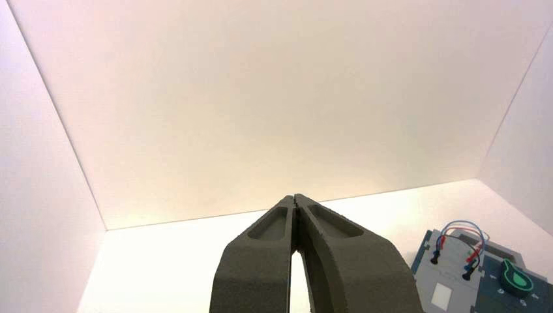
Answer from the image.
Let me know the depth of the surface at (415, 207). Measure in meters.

0.79 meters

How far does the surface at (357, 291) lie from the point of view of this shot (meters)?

0.07 meters

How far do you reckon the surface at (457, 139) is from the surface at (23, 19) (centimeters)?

101 centimeters

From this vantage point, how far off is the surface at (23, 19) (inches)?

18 inches

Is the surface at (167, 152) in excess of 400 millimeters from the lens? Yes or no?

yes

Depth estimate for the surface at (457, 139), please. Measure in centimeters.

80 centimeters

